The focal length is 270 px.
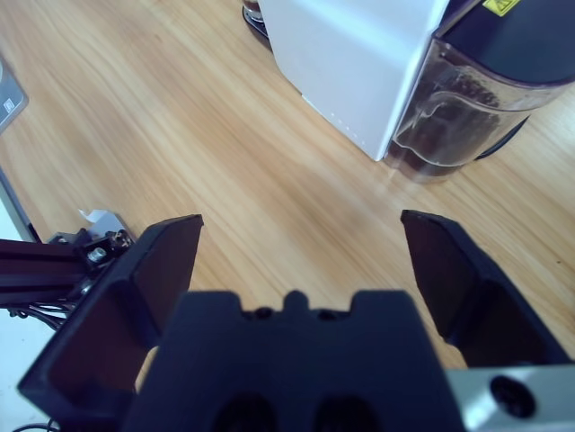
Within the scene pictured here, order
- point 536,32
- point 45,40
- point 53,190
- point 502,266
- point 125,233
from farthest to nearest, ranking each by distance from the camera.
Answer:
point 45,40
point 53,190
point 125,233
point 502,266
point 536,32

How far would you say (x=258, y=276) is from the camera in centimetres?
30.4

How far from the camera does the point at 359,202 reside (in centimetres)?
29.8

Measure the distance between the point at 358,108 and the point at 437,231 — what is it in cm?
18.6

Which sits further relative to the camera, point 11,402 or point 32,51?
point 32,51

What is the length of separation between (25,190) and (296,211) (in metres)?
0.396

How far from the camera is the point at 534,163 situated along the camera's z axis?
0.276m

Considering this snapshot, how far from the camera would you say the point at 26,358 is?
33.7cm

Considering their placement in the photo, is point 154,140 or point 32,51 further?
point 32,51

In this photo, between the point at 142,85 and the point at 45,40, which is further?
the point at 45,40

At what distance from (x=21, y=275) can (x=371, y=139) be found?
1.108ft

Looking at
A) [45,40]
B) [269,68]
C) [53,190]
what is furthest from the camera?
[45,40]

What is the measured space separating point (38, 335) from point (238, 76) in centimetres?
42.8

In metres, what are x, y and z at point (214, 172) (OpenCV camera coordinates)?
(-0.100, -0.070, 0.331)

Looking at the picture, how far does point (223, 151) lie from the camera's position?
0.333 m

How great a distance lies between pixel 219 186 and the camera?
32.7 cm

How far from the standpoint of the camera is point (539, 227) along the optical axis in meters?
0.267

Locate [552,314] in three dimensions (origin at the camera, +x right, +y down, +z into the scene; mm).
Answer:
(251, 84, 254)

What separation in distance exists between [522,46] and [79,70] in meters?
0.530

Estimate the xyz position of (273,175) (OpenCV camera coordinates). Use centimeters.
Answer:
(-2.5, -6.4, 31.9)

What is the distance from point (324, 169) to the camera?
1.017 ft

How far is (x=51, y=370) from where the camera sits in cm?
5.1
